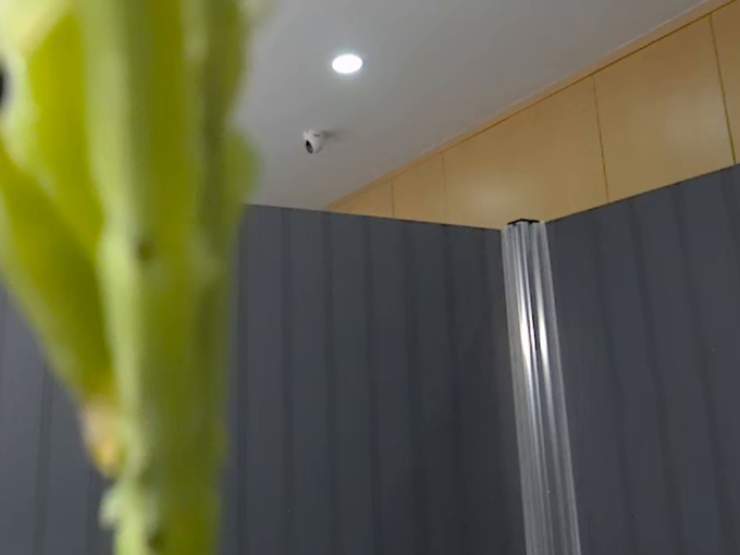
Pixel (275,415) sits 88.0 cm from the camera.
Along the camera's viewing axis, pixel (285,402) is 88.7 cm out.
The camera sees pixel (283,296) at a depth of 90.1 cm.
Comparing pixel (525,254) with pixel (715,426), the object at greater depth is pixel (525,254).
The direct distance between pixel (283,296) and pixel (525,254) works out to 34.0 cm.
